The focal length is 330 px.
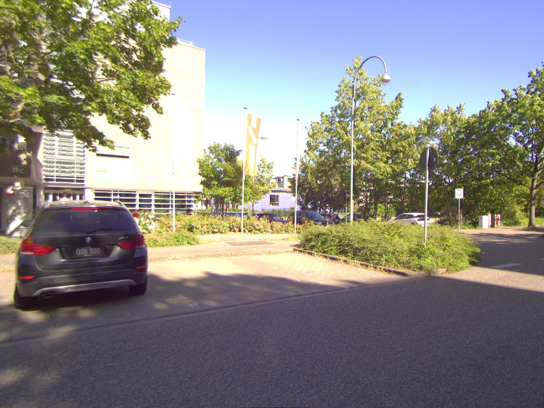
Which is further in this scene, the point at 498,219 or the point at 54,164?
the point at 498,219

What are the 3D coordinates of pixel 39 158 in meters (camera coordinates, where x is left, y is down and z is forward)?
(13.15, -2.45, 19.23)

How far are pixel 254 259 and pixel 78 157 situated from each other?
16.4 metres

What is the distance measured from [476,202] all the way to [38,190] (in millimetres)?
30490

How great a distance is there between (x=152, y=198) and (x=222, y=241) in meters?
12.9

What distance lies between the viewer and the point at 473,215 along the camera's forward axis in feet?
104

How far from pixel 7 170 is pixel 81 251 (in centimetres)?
1227

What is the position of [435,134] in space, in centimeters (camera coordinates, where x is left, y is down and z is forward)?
(-1532, -621, 3109)

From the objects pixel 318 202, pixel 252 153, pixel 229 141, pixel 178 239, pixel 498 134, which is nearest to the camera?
pixel 178 239

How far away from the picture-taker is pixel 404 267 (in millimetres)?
7810

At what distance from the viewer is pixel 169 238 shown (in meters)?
11.2

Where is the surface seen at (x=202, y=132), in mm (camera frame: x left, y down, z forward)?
(4970, -4872, 23991)

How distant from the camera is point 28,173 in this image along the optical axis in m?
14.1

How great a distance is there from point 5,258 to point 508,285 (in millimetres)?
10908

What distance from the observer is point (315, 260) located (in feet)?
29.5

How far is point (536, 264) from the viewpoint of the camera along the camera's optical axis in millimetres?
9036

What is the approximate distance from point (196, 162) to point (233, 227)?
439 centimetres

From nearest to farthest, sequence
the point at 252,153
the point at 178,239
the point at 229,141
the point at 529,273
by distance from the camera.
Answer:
the point at 529,273 → the point at 178,239 → the point at 252,153 → the point at 229,141

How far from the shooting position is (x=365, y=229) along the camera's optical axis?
34.9ft

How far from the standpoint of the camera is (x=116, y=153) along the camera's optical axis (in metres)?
21.2

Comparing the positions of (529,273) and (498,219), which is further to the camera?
(498,219)

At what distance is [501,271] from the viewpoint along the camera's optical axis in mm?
8008
